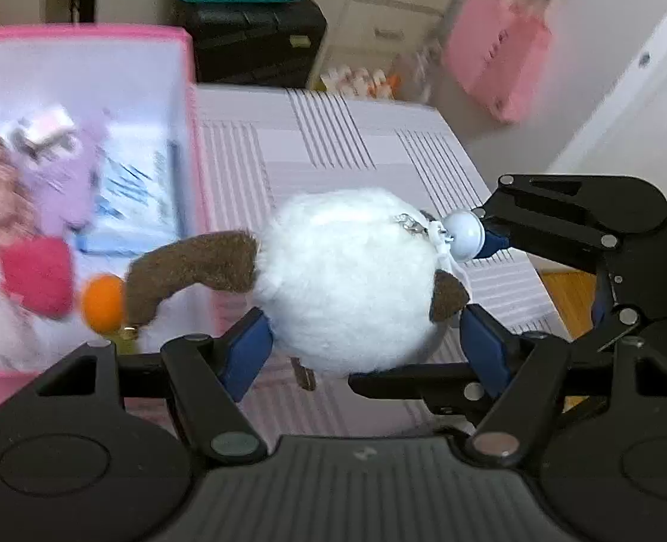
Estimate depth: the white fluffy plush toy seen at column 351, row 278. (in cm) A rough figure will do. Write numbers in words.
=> fourteen centimetres
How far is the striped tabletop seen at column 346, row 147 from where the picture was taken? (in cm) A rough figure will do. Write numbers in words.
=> forty-eight centimetres
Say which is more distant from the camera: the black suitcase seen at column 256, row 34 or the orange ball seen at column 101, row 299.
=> the black suitcase
